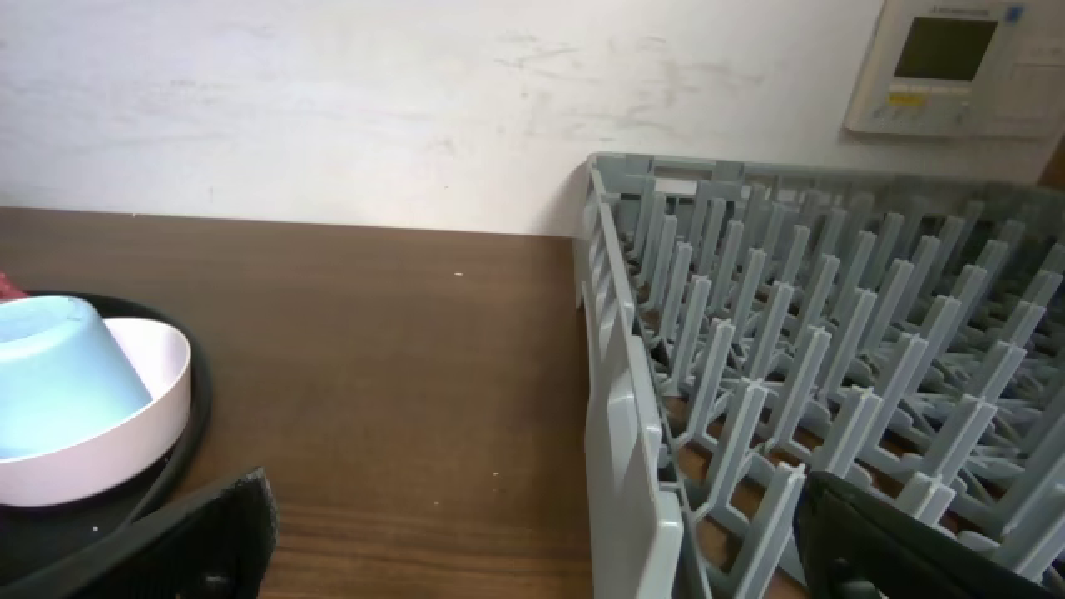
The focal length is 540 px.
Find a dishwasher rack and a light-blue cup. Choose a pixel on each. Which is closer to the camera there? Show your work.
Dishwasher rack: pixel (777, 318), depth ~ 36.6 cm
Light-blue cup: pixel (72, 388), depth ~ 26.5 cm
Depths: 26.5 < 36.6
Closer to the camera: light-blue cup
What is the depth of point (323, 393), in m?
0.37
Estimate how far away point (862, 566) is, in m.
0.08
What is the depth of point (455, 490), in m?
0.31
